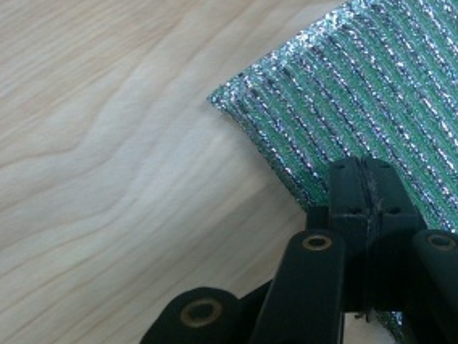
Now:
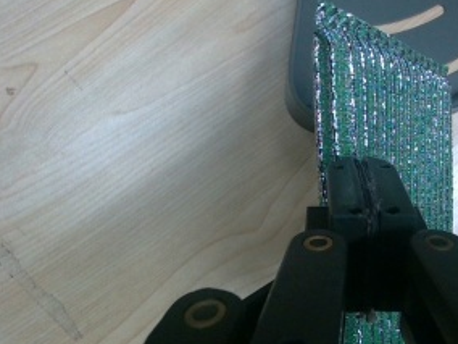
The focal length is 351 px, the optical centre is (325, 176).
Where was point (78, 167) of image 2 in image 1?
out of view
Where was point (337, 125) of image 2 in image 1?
moved
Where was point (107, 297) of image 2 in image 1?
out of view
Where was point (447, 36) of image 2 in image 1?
out of view
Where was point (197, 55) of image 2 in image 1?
out of view
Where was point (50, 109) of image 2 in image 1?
out of view
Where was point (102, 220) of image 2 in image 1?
out of view
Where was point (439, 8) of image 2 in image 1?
out of view
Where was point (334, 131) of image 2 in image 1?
moved
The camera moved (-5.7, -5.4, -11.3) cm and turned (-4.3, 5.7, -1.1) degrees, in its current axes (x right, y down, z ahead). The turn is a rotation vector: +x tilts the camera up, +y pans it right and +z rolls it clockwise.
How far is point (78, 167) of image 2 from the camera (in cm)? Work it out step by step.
Match in image 1: out of view, so can't triangulate
Depth by eye ~ 21.0 cm
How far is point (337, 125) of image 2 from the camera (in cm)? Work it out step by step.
Match in image 1: it moved, so can't triangulate
Depth by eye ~ 12.4 cm
